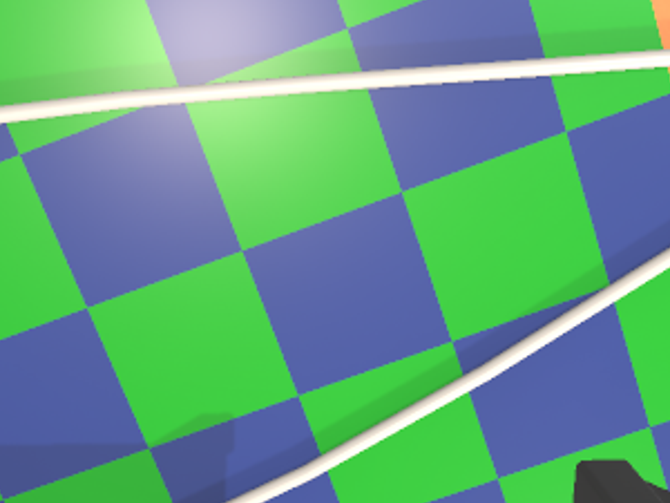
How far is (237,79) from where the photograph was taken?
0.248m

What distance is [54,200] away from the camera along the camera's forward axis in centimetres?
25.0

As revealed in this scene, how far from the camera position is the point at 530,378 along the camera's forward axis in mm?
277

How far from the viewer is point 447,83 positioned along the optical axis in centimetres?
25.4

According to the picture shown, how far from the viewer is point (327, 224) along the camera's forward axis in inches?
10.22

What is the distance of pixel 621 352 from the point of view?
0.278m
